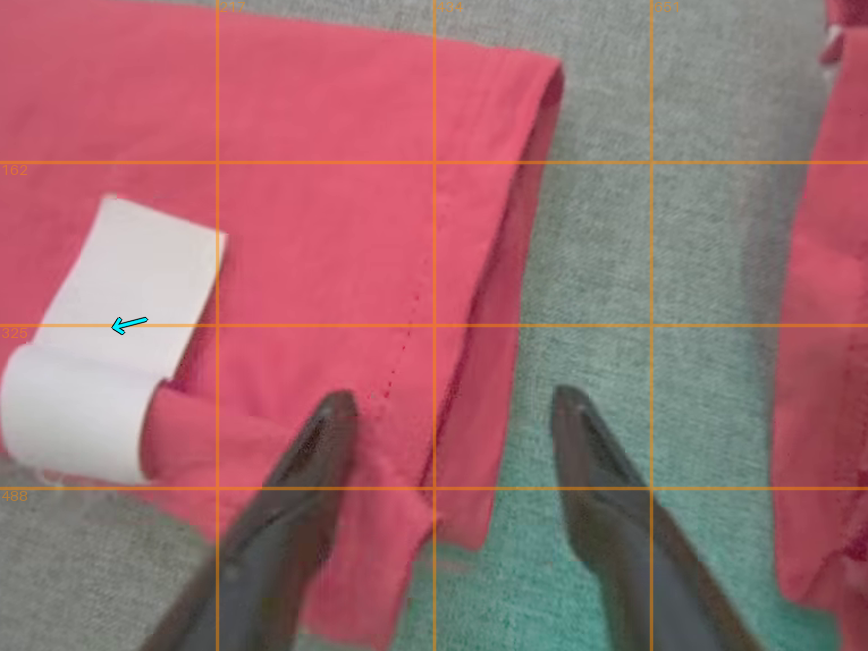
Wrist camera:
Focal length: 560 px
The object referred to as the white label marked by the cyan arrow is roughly 5.9 centimetres long.
